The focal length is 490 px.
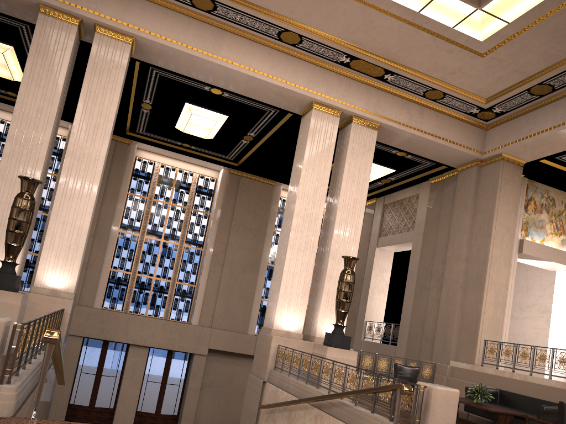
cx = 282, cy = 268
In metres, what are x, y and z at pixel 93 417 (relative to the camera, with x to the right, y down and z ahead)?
(-6.03, 4.76, 15.51)

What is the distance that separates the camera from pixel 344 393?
6582 mm

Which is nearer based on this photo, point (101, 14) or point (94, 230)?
point (101, 14)

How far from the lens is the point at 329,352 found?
9234 mm

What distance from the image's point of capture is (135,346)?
15810 mm

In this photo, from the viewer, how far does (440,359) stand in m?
12.4

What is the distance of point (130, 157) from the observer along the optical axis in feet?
53.3

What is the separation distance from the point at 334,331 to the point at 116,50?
707cm

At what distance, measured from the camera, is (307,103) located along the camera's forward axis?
37.1ft

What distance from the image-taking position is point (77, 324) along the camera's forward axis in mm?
15059

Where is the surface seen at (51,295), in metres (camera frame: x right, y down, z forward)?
(-4.31, 0.52, 9.06)

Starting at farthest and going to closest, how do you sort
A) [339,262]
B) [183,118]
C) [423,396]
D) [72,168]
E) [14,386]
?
[183,118]
[339,262]
[72,168]
[423,396]
[14,386]

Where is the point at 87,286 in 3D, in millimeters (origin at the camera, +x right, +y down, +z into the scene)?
(-6239, 606, 15550)

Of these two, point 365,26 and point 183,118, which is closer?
point 365,26

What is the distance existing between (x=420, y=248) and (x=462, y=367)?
167 inches

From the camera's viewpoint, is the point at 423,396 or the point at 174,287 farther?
the point at 174,287

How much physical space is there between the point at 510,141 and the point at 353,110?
3.94 m

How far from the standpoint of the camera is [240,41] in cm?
1044

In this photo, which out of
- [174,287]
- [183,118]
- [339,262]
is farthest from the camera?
[174,287]

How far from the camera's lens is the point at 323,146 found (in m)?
11.2

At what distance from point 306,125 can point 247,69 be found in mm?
1840

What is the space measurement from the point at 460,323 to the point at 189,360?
358 inches

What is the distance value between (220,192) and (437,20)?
9.80 m
